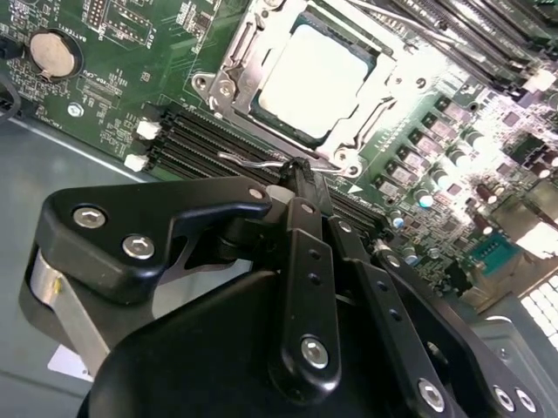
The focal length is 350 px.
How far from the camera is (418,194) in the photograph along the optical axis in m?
0.202

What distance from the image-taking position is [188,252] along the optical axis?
9.9 cm

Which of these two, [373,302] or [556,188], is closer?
[373,302]

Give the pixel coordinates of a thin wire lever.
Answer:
(252, 164)

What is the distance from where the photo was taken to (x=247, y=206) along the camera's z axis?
0.108m

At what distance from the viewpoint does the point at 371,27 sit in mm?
158

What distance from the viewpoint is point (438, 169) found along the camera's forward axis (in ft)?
0.644

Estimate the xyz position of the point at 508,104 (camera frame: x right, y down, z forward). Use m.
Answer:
(0.119, -0.053, 0.176)

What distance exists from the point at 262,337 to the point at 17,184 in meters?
0.143

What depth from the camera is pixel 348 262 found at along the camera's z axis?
4.12 inches

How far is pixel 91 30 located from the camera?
6.40 inches

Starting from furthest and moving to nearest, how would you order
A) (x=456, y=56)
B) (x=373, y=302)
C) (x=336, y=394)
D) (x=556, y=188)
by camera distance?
(x=556, y=188)
(x=456, y=56)
(x=373, y=302)
(x=336, y=394)

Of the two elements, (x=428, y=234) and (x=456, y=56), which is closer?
(x=456, y=56)

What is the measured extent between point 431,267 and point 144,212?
0.685 ft

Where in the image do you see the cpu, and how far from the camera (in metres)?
(314, 75), 0.163 metres

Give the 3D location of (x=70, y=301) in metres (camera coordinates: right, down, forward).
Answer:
(-0.043, 0.020, 0.071)

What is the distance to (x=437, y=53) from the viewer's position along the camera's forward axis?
164 mm

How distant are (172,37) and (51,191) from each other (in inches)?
3.63

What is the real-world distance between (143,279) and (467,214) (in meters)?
0.203
